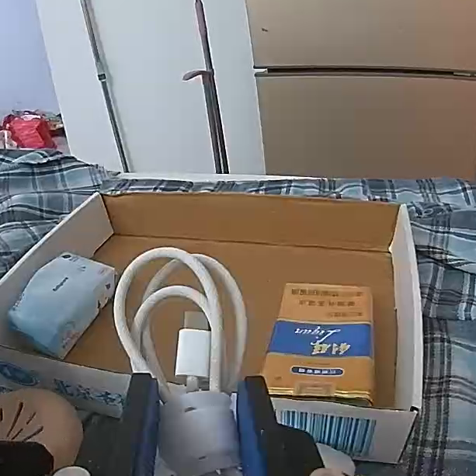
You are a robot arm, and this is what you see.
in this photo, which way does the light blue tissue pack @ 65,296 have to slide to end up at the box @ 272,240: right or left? right
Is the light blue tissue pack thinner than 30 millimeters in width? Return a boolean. false
